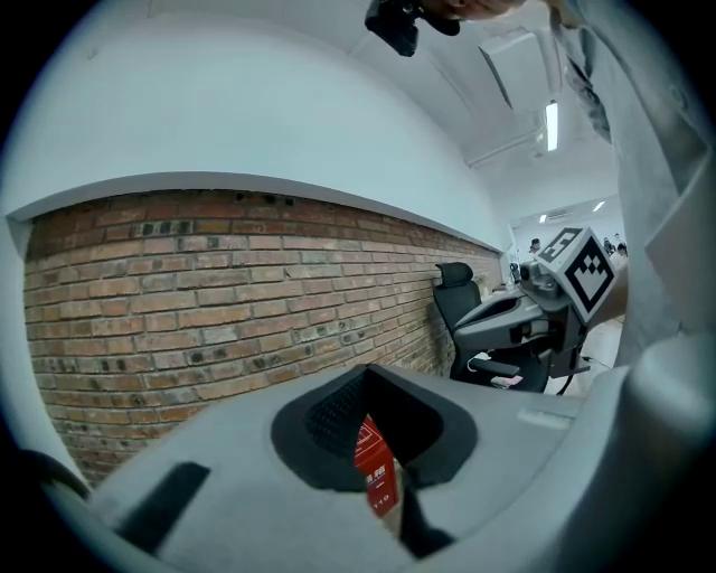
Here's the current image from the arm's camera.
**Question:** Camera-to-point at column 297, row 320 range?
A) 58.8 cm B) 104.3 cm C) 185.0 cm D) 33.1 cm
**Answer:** A

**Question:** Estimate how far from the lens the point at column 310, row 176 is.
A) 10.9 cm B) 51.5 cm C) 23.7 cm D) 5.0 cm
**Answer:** B

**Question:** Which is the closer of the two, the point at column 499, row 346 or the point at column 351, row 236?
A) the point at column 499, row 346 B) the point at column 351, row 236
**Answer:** A

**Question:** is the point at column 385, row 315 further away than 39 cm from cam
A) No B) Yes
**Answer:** B

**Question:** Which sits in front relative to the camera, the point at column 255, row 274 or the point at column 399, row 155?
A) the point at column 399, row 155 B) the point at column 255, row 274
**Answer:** B

